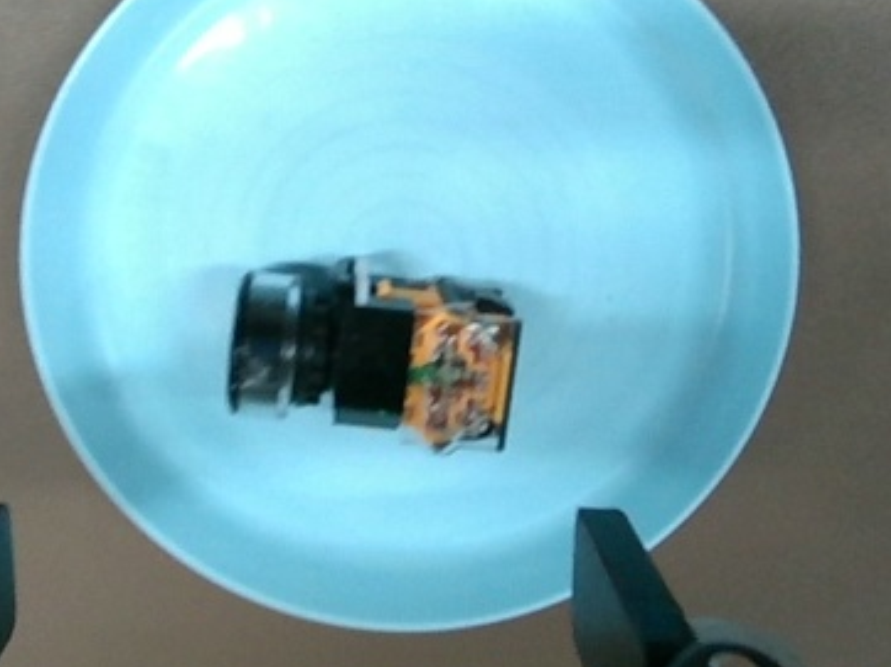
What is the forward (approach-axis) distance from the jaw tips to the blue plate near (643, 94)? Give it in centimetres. ~7.5cm.
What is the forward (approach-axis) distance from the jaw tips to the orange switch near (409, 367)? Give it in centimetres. ~5.7cm.
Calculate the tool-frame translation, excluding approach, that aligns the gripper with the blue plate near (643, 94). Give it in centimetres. Right 8.1cm / up 8.2cm.
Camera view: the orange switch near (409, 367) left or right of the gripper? Right.
